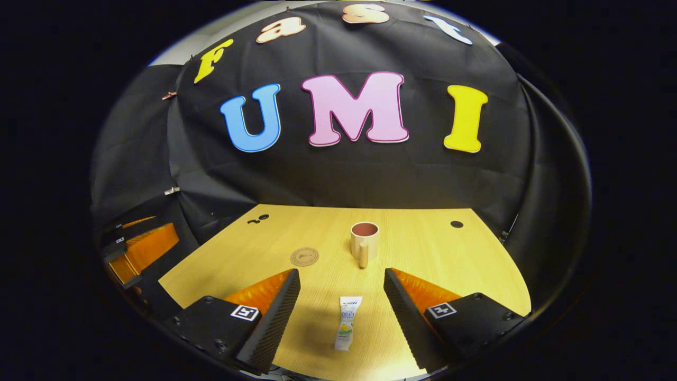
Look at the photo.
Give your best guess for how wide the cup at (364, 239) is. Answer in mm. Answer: 68 mm
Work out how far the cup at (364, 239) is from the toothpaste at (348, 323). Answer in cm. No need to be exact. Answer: 23 cm
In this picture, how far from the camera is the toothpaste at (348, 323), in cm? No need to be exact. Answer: 25 cm
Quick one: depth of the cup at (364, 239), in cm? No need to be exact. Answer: 41 cm
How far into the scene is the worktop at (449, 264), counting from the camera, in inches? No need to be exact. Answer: 14 in
